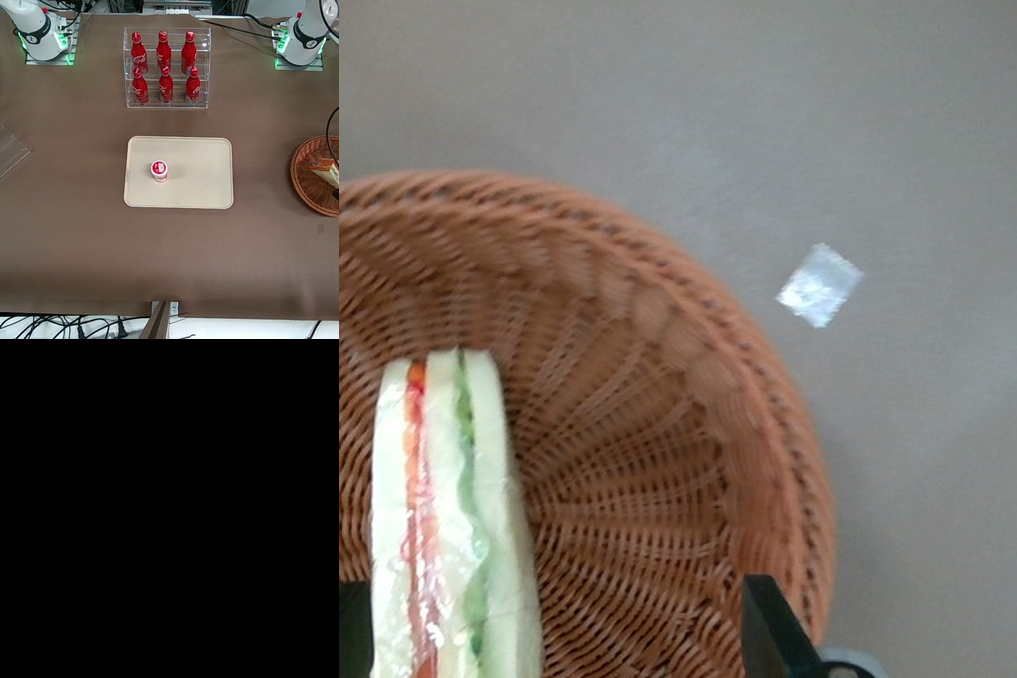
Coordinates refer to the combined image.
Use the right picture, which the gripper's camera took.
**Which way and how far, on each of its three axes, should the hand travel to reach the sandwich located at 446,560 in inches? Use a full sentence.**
In gripper coordinates, the offset from the fingertips to the sandwich located at 446,560 is 1.6 inches left, 1.0 inches down and 1.8 inches forward.

